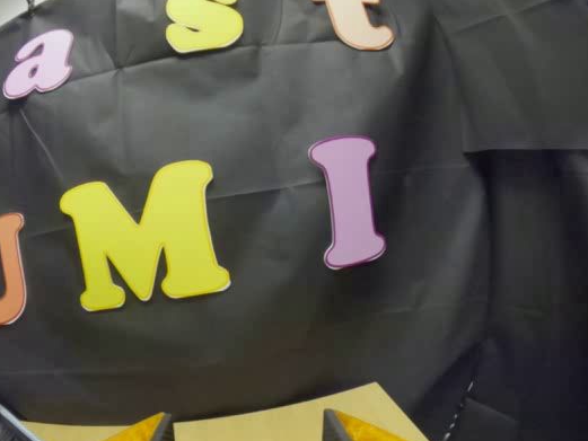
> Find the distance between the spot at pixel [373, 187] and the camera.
around 0.785 m
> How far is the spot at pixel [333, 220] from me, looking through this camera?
around 0.761 m
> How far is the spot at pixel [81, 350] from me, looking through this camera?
around 0.677 m
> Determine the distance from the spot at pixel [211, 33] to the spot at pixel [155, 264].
around 0.636 m
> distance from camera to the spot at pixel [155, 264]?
around 0.701 m
